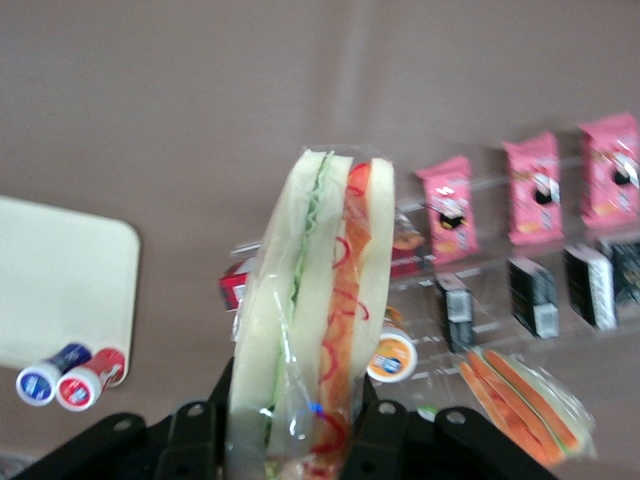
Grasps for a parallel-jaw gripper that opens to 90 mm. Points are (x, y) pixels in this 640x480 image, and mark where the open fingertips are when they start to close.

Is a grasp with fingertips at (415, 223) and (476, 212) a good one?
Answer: Yes

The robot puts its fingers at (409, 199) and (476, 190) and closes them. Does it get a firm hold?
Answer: Yes

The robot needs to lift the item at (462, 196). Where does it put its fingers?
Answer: [[417, 214], [471, 204]]

